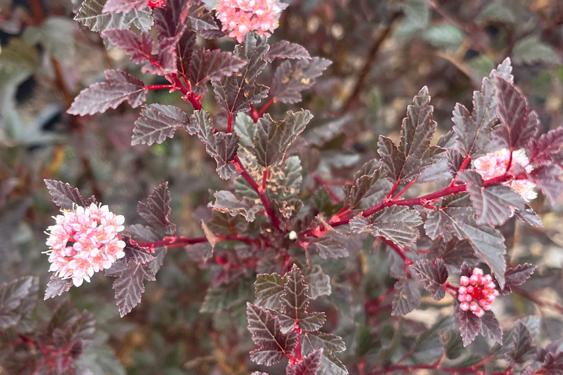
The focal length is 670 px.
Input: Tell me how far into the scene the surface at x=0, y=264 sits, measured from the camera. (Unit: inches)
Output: 16.0 in
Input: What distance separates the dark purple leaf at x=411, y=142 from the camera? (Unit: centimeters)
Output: 23.5 cm
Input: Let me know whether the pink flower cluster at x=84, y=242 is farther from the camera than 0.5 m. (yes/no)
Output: no
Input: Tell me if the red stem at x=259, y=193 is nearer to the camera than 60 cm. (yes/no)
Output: yes
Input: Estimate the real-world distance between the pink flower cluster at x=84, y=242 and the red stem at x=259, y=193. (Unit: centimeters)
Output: 6.7 cm
